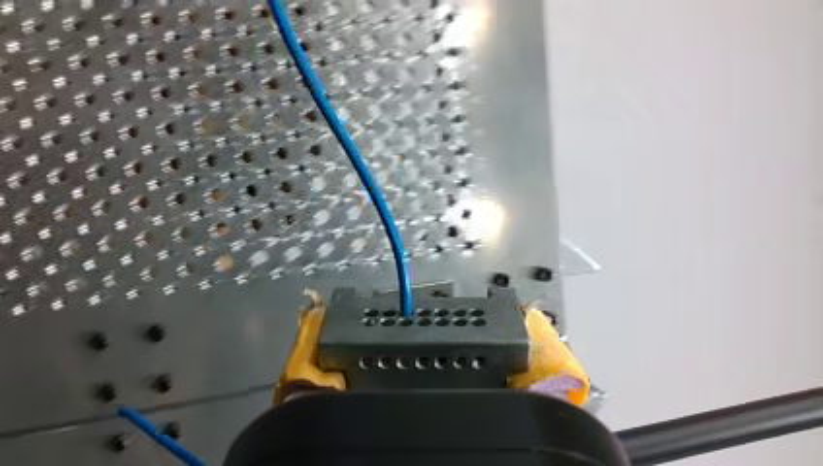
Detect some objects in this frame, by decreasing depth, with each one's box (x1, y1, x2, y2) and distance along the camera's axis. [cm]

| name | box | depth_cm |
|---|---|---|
| black metal rod | [617, 388, 823, 466] | 44.9 |
| perforated metal plate | [0, 0, 559, 437] | 33.6 |

